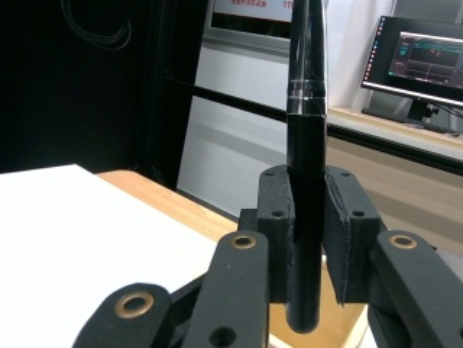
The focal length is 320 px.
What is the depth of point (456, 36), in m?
1.432
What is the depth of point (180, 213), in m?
0.479
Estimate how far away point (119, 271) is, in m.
0.301
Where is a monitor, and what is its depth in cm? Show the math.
Position in the image: (437, 63)
Edge pixels: (436, 103), (444, 23)
Size in pixels = sqrt((444 - 436)^2 + (103 - 23)^2) = 80 px
Actual size: about 36.2 cm
Distance from the camera = focal length * actual size / size in pixels = 320 * 36.2 / 80 = 144.8 cm
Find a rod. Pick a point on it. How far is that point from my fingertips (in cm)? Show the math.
Where the fingertips would meet: at (303, 192), depth: about 11.2 cm
Rod: at (306, 112), depth: about 9.5 cm
Ahead = object depth - fingertip depth = 9.5 - 11.2 = -1.7 cm
Right of the fingertips: about -0.1 cm
Down from the fingertips: about -2.5 cm
Distance = sqrt(ahead^2 + right^2 + down^2) = sqrt((-1.7)^2 + (-0.1)^2 + (-2.5)^2) = 3.0 cm
